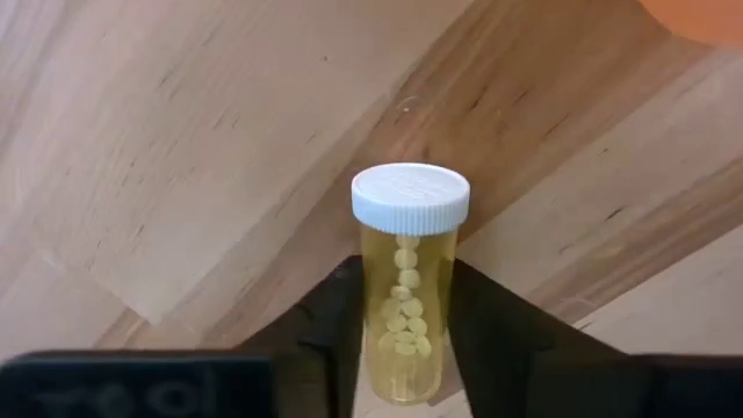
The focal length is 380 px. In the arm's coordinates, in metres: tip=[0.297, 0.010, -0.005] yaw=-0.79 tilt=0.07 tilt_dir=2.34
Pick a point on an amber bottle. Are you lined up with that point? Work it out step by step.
Amber bottle: at (405, 285)
Where the gripper would land: (409, 277)
Gap right in the picture ≈ -0.001 m
Gap up in the picture ≈ 0.007 m, ignoring height (the point only appears below the landing spot because of the viewpoint)
Picture right, in the arm's axes = (cos(yaw), sin(yaw)) = (cos(-0.79), sin(-0.79)) = (0.704, -0.710)
Picture up, in the arm's axes = (-sin(yaw), cos(yaw)) = (0.710, 0.704)
Move = gap right · picture right + gap up · picture up = -0.001 · (0.704, -0.710) + 0.007 · (0.710, 0.704) = (0.004, 0.006) m
Target = tip + move = (0.297, 0.010) + (0.004, 0.006) = (0.301, 0.016) m
Distance to move = √(0.004² + 0.006²) = 0.007 m
Lined up (within 0.02 m)? 0.007 < 0.02, so yes
